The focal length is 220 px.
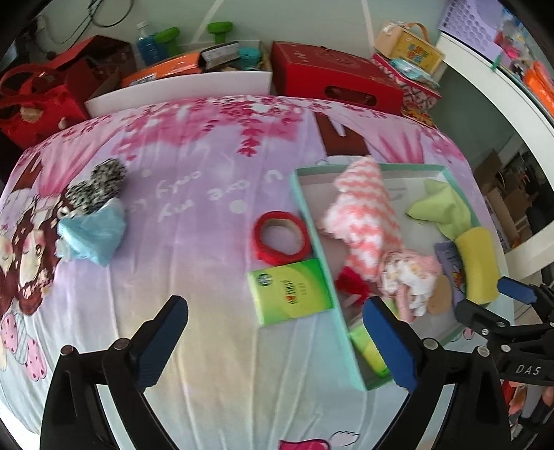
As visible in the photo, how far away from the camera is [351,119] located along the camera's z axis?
0.352 metres

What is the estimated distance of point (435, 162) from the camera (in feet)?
1.102

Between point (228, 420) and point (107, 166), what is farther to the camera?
point (107, 166)

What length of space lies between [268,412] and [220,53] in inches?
22.24

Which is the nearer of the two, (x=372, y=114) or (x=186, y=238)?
(x=186, y=238)

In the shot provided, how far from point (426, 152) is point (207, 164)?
1.326ft

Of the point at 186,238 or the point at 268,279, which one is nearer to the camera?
the point at 268,279

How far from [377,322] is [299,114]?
1.108 ft

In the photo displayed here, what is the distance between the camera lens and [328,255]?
21.6cm

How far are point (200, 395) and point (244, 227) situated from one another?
16.8 centimetres

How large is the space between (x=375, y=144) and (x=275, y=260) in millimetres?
269

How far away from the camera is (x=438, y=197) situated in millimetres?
227

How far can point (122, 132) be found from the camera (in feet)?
0.892

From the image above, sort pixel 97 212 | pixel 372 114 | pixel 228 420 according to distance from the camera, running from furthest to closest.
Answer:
pixel 372 114
pixel 97 212
pixel 228 420

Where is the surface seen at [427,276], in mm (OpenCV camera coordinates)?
(114, 37, 134)

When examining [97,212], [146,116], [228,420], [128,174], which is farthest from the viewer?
[146,116]

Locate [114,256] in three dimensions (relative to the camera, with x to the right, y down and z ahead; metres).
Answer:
(-0.170, 0.031, 0.182)

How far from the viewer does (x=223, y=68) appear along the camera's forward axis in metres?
0.391

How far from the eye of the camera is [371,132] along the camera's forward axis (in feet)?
1.115

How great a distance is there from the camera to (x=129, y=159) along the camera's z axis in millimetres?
246

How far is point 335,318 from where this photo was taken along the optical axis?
186mm

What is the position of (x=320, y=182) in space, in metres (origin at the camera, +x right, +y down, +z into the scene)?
(0.052, -0.052, 0.258)

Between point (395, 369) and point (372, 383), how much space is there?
11.4 cm
